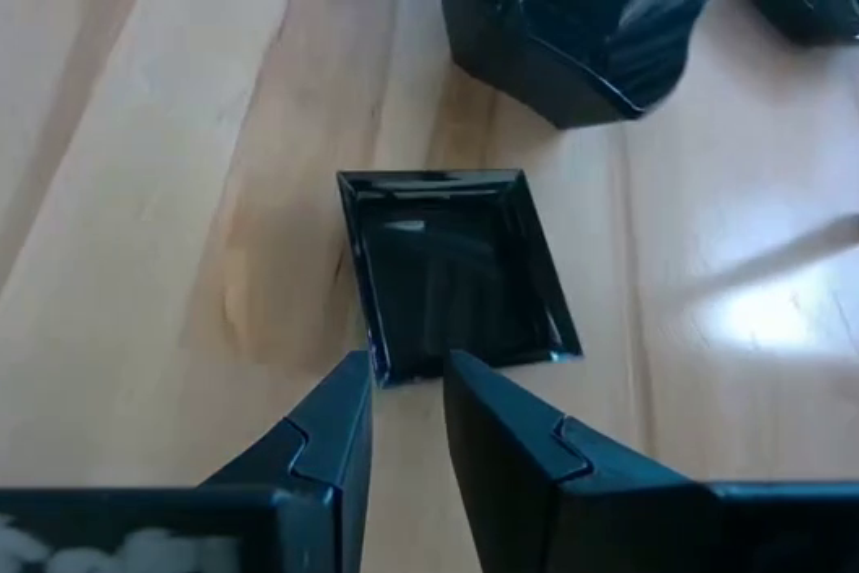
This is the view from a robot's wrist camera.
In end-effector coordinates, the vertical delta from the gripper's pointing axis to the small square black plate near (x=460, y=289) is 0.2 cm up.
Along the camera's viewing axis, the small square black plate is 15.3 cm out.
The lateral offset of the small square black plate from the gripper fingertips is 1.5 cm right.
